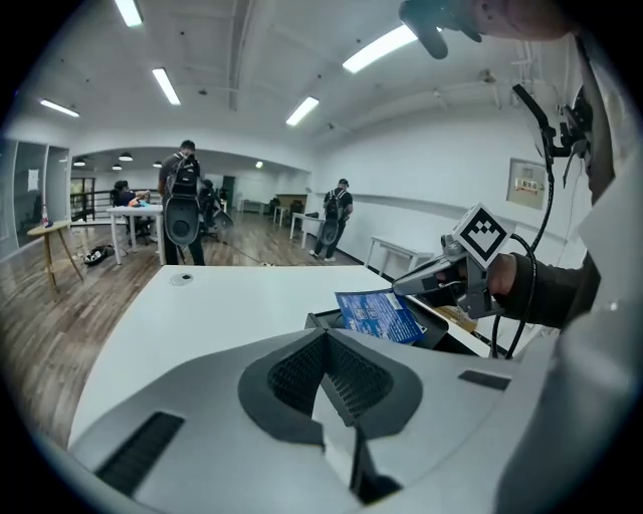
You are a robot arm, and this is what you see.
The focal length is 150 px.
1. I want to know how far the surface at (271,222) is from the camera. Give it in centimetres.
558.6 cm
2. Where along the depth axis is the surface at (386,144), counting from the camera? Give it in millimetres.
2414 mm
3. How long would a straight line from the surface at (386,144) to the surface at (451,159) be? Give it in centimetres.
131.1 cm
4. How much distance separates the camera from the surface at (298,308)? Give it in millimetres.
335 mm
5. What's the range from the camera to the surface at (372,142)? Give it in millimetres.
2679 mm
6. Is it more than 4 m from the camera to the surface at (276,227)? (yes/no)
yes
